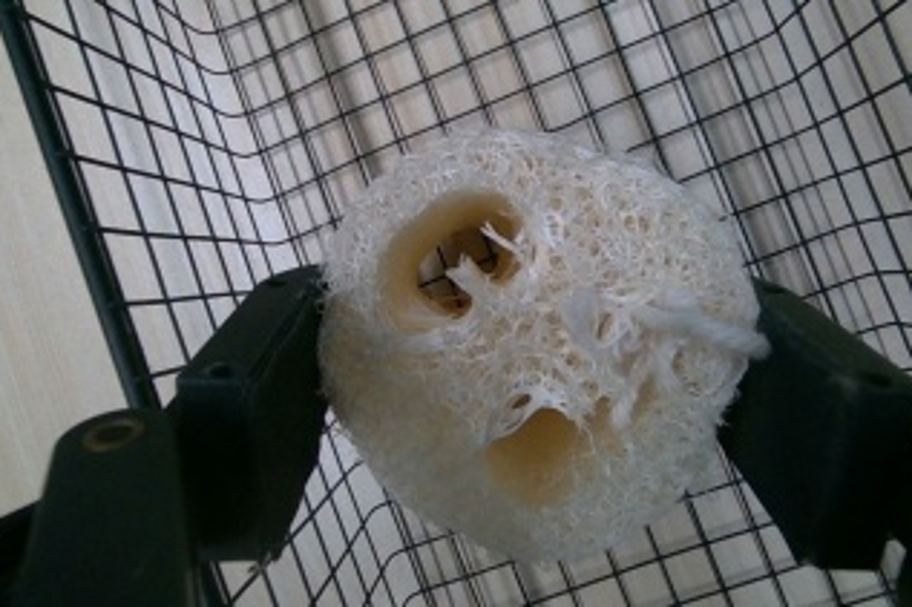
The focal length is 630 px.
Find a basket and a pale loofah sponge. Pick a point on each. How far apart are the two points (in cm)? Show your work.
Basket: pixel (806, 56), depth ≈ 16.2 cm
Pale loofah sponge: pixel (542, 340), depth ≈ 7.9 cm
Gap in the image plane ≈ 10.3 cm
Depth gap = 16.2 - 7.9 = 8.3 cm
Total distance = √(gap in the image plane² + depth gap²) = √(10.3² + 8.3²) = 13.2 cm
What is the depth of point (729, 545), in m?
0.165
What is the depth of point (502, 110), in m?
0.172
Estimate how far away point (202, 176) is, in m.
0.184
